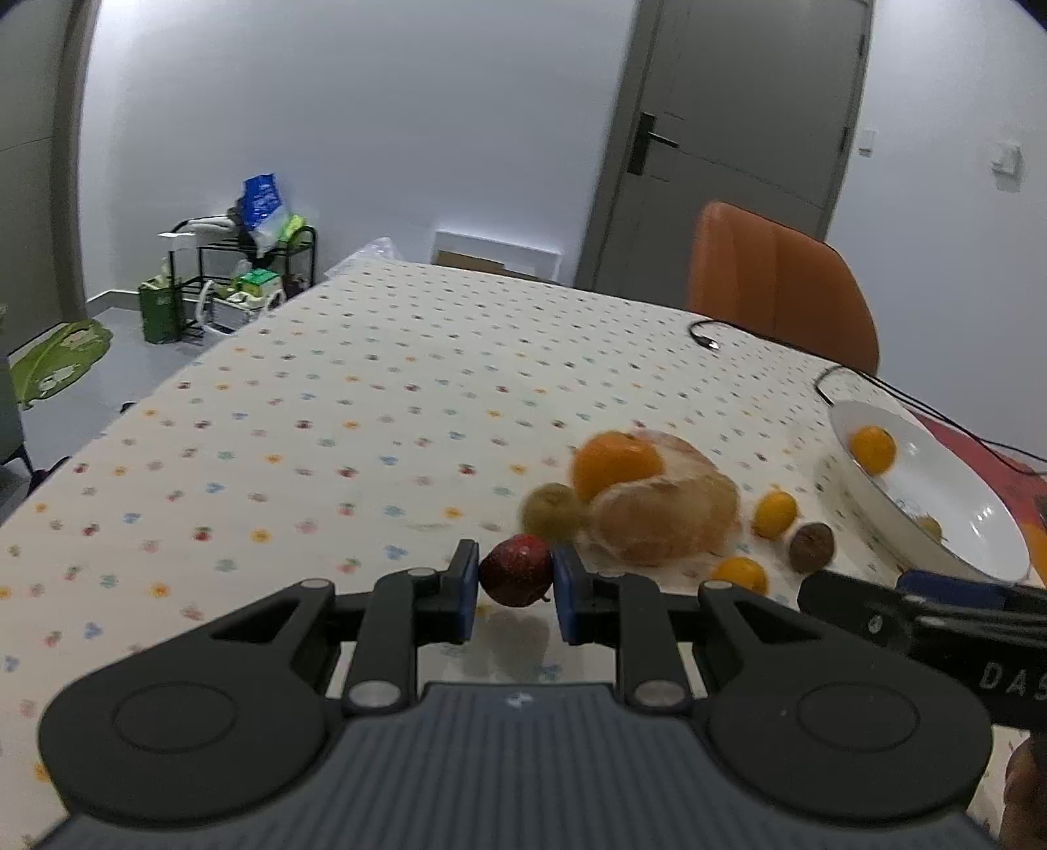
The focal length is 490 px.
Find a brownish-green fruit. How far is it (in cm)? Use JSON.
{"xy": [550, 512], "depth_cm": 19.0}
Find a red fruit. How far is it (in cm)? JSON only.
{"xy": [517, 567], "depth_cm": 13.6}
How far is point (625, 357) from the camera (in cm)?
39.3
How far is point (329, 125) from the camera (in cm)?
142.8
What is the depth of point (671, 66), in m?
1.24
